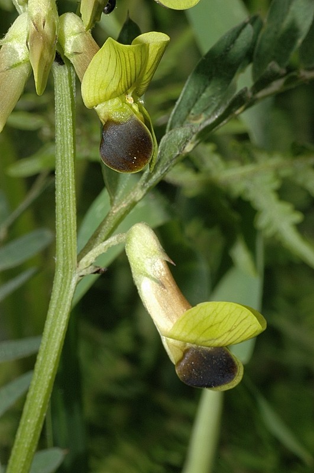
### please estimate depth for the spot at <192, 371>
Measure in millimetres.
108

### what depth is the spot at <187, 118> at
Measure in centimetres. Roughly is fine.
12

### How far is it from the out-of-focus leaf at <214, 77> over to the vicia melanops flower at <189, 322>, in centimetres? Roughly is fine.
3

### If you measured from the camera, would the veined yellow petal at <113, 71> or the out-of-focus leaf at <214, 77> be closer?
veined yellow petal

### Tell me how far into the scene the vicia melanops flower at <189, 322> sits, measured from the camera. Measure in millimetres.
101

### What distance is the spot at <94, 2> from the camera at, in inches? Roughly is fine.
4

